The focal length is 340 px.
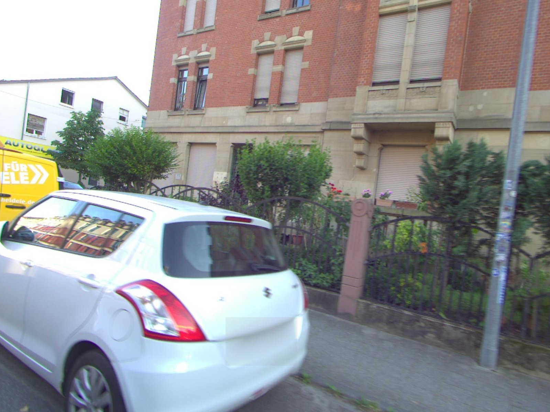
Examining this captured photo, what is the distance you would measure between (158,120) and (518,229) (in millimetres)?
16560

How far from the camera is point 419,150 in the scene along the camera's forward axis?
1014 centimetres

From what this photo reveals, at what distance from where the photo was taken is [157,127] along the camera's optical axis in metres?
17.3

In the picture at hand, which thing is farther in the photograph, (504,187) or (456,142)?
(456,142)

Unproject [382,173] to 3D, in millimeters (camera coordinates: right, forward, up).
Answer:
(3466, 10708, 990)

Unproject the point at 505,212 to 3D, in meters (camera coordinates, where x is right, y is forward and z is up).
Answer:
(2.69, 3.80, -0.07)

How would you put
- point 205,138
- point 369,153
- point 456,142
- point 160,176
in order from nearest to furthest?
1. point 456,142
2. point 160,176
3. point 369,153
4. point 205,138

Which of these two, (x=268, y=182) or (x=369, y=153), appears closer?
(x=268, y=182)

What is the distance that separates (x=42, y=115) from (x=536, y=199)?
117 ft

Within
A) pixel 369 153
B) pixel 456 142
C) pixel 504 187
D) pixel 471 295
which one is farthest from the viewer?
pixel 369 153

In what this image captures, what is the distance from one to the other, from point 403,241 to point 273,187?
3043 mm

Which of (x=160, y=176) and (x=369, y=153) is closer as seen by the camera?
(x=160, y=176)

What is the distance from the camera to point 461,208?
4.54 m

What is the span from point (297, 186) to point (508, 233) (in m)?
3.10

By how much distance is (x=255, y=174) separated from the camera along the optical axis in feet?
19.8

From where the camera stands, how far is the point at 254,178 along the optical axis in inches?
232

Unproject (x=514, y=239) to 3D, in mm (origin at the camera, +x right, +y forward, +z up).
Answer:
(2751, 3727, -371)

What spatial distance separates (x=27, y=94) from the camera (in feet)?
95.9

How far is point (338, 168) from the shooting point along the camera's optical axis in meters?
11.4

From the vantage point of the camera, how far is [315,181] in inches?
233

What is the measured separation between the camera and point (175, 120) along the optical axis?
54.4ft

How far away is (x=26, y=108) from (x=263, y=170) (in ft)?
103

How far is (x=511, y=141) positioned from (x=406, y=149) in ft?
22.5
